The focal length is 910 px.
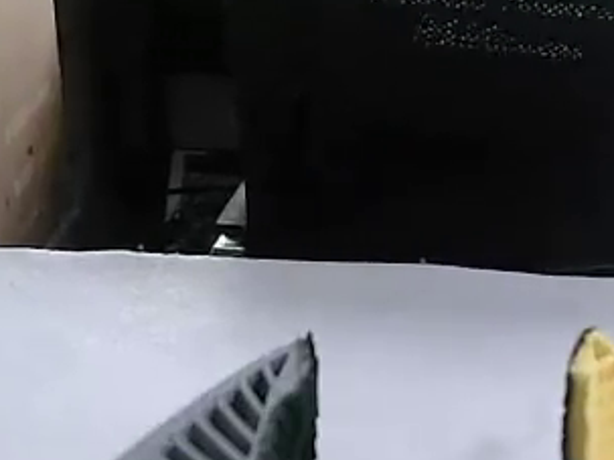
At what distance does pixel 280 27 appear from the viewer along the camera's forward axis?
58.3 cm

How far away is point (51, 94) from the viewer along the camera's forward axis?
1416 millimetres

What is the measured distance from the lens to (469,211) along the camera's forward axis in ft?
2.165

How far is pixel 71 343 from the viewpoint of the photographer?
0.462 meters

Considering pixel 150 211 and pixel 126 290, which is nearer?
pixel 126 290

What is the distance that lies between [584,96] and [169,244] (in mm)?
1275

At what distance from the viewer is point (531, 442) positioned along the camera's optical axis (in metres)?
0.397

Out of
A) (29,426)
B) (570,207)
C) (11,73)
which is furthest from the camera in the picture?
(11,73)

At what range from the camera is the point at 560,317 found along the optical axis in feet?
1.576

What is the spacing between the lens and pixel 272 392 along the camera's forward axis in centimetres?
11.1

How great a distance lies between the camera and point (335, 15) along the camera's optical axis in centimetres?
56.4

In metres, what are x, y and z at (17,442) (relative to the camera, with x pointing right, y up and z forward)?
(-0.119, -0.088, 0.401)

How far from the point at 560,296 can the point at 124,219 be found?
138.5 cm

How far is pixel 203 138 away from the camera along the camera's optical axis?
6.156ft

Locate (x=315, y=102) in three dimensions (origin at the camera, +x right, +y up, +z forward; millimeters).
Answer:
(5, 88, 625)

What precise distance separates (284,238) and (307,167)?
75mm

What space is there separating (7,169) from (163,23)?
0.506 m

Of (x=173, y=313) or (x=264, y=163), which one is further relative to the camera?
(x=264, y=163)

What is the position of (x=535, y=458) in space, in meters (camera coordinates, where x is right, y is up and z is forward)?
(0.097, -0.097, 0.388)

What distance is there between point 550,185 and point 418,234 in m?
0.107

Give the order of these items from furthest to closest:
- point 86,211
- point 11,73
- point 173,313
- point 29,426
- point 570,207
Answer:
point 86,211
point 11,73
point 570,207
point 173,313
point 29,426

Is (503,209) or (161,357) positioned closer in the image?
(161,357)

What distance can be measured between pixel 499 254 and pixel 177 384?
320 millimetres
